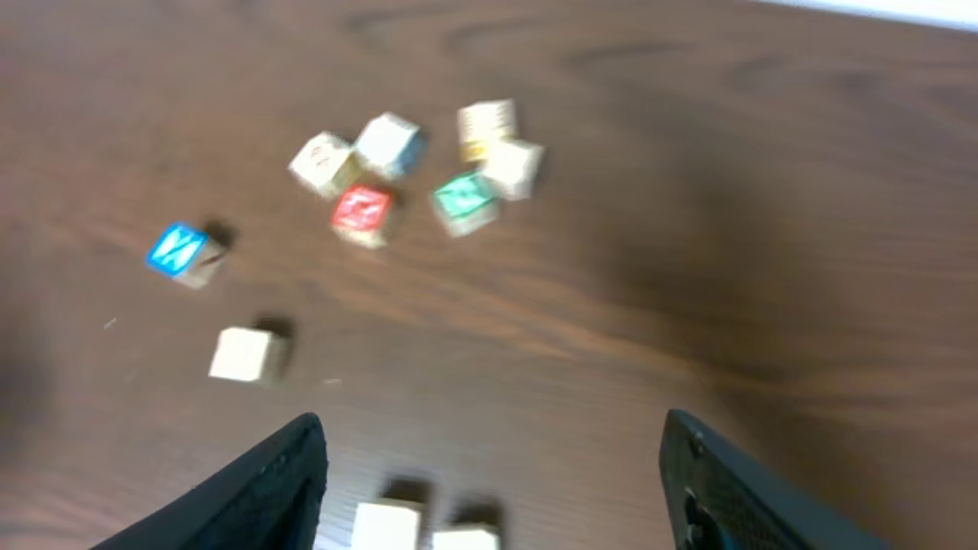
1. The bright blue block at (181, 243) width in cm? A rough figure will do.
4
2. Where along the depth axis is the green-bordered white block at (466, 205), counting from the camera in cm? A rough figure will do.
35
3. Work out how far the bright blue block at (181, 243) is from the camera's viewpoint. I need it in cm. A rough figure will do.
34
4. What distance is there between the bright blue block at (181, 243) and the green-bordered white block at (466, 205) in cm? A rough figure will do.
20
